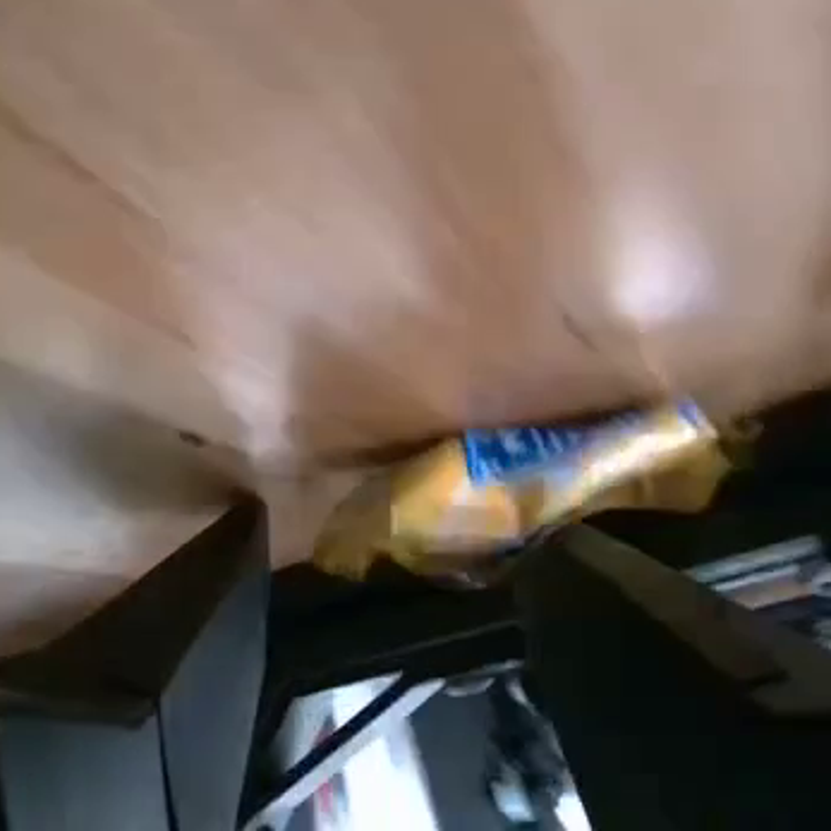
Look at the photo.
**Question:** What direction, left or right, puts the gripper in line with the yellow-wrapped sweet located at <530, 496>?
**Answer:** right

